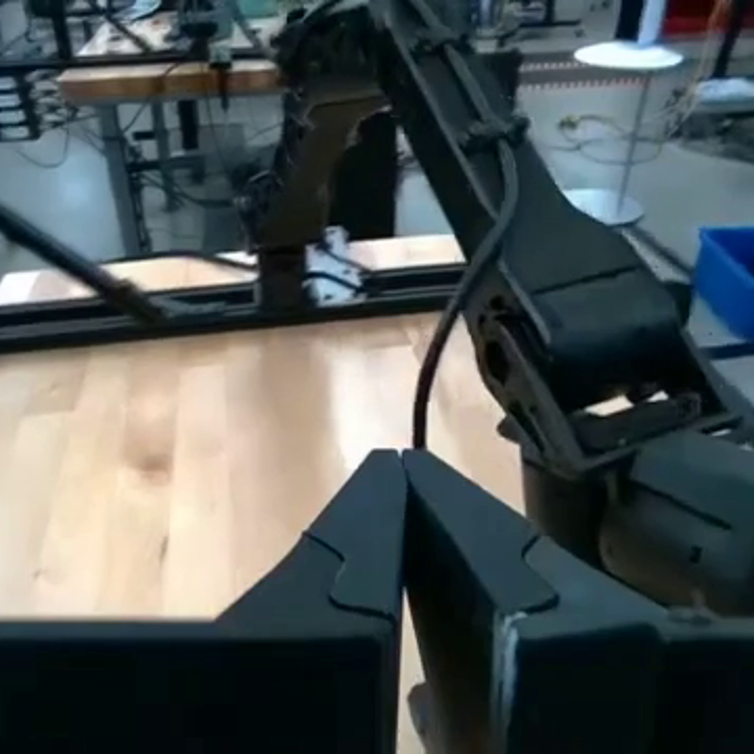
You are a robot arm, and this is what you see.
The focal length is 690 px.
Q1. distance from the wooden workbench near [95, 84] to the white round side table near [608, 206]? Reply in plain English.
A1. Best guess: 222.7 cm.

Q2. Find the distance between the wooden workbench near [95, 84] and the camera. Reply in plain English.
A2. It's roughly 189.2 cm from the lens.

